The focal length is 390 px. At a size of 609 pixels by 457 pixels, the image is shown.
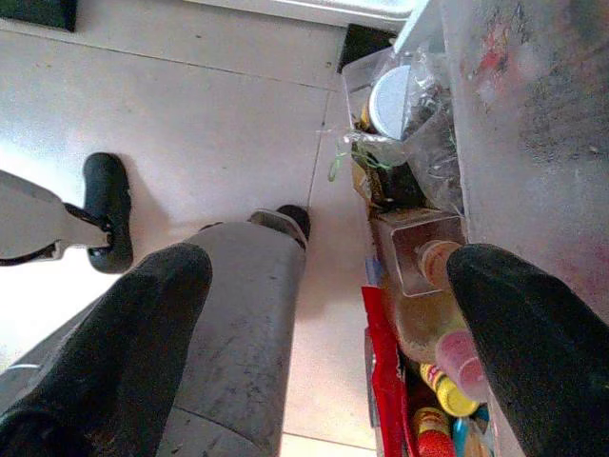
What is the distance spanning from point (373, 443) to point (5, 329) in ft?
2.19

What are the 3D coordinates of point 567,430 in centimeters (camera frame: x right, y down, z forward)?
(4.3, 3.3, 6.3)

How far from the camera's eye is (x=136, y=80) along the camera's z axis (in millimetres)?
594

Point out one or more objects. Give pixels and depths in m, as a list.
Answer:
- floor tiles (219, 123): 0.602 m

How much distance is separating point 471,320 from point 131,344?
7.7cm

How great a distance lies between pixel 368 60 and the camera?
0.55m

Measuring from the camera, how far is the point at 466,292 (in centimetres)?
9.5

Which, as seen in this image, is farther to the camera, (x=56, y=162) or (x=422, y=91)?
(x=56, y=162)

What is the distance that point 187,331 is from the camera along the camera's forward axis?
0.09 metres

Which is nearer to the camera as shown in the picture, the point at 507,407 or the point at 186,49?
the point at 507,407

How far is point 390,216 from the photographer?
1.340ft

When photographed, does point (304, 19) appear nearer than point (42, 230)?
No

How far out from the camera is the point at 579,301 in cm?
7.1

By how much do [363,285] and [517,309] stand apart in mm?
567

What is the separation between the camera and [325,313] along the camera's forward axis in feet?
2.11

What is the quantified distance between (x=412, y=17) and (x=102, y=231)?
510 millimetres

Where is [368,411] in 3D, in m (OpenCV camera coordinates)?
(0.106, 0.306, 0.636)

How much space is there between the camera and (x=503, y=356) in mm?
80
